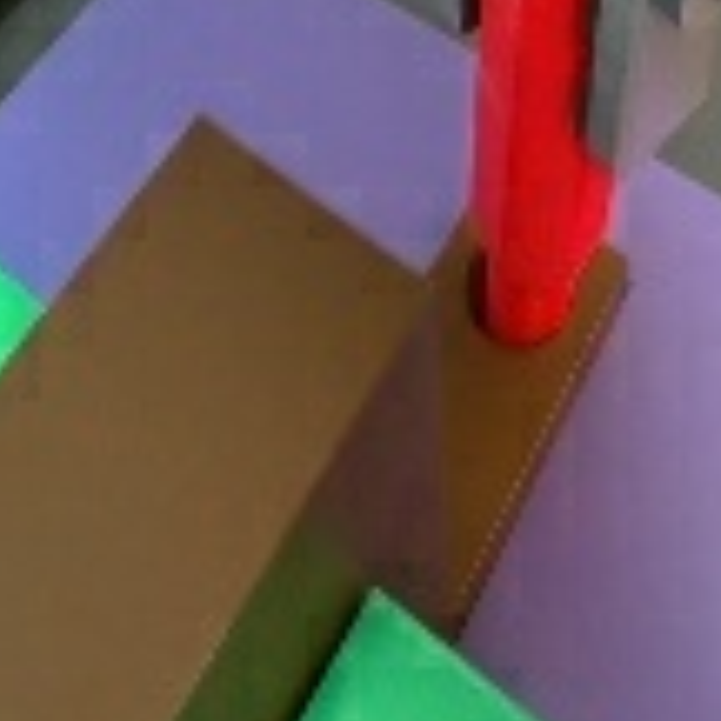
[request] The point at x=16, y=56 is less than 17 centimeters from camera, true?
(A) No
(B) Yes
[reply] (A) No
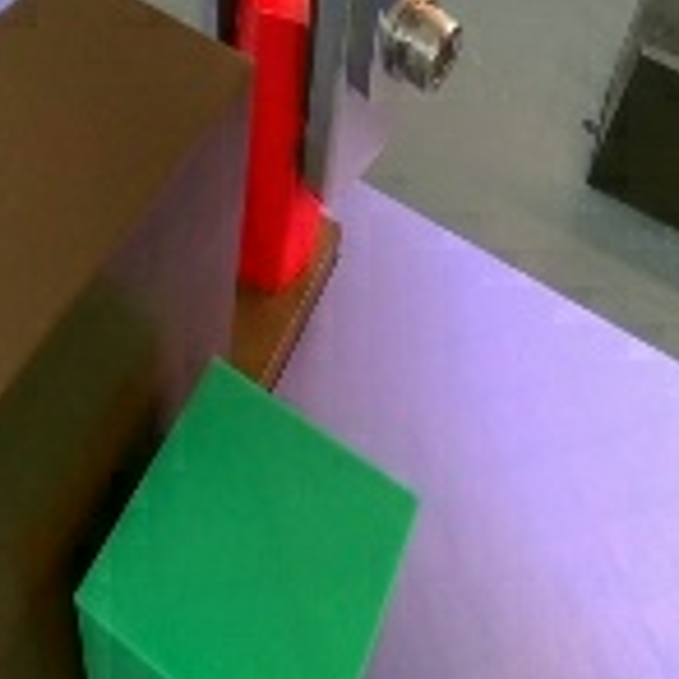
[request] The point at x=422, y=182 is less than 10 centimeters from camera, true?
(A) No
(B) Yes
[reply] (A) No
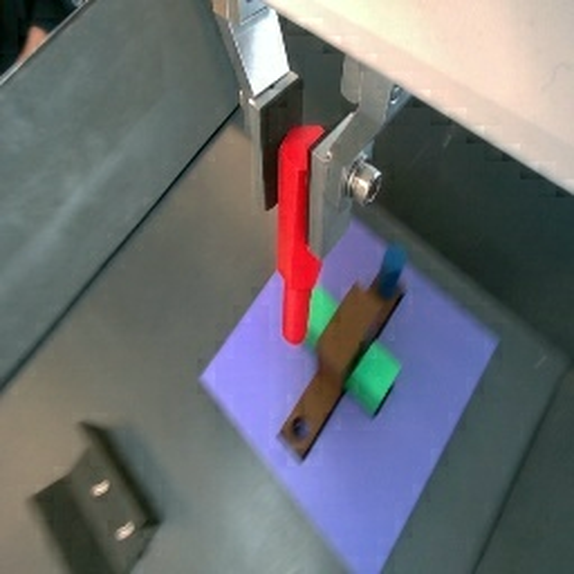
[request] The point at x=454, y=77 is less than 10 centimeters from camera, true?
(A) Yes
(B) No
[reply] (A) Yes
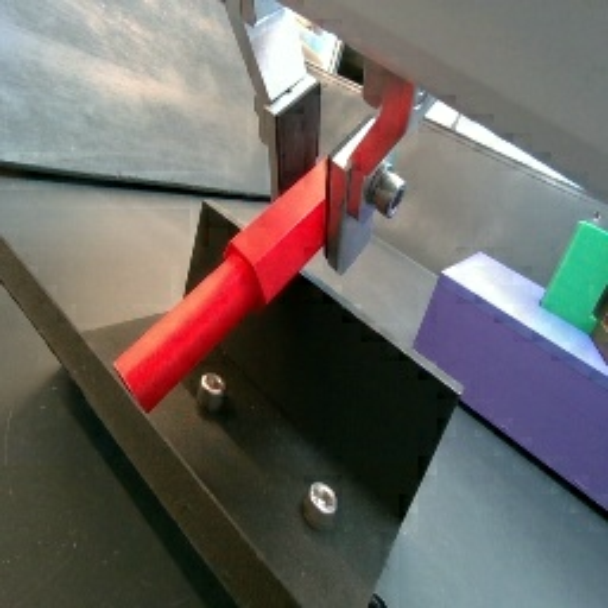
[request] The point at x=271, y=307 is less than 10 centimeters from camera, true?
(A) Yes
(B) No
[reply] (B) No
